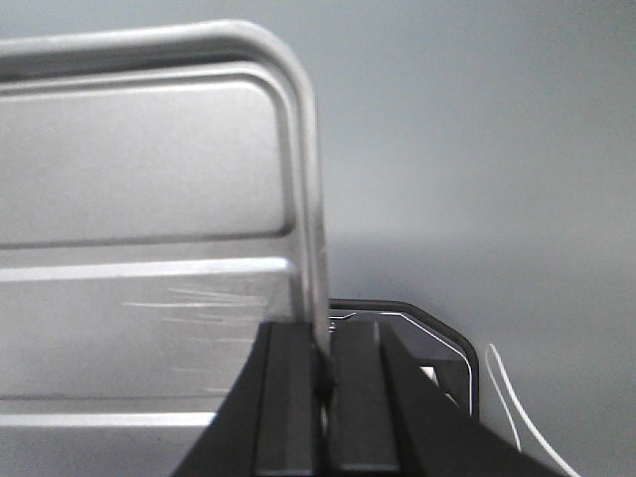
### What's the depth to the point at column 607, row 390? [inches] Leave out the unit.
38.4

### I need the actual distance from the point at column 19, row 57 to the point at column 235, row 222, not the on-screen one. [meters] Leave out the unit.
0.064

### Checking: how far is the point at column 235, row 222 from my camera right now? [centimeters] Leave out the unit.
12.8

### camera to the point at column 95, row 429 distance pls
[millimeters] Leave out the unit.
149

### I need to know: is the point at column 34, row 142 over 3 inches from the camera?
yes

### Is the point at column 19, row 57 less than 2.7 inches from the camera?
no

